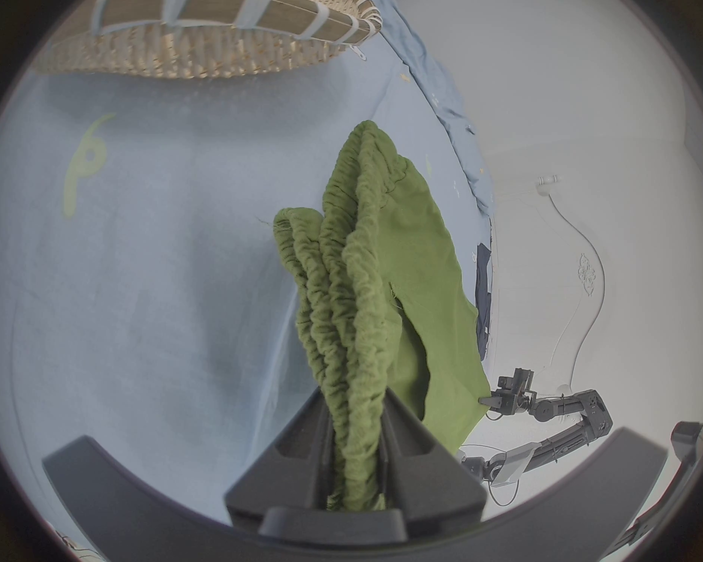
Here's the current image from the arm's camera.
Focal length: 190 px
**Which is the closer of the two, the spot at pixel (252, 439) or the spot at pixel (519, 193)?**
The spot at pixel (252, 439)

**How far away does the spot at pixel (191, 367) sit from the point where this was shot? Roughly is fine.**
3 in

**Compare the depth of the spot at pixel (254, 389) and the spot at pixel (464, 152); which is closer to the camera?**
The spot at pixel (254, 389)

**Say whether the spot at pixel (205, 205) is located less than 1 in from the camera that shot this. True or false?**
False

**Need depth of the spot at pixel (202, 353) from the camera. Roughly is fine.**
3 in

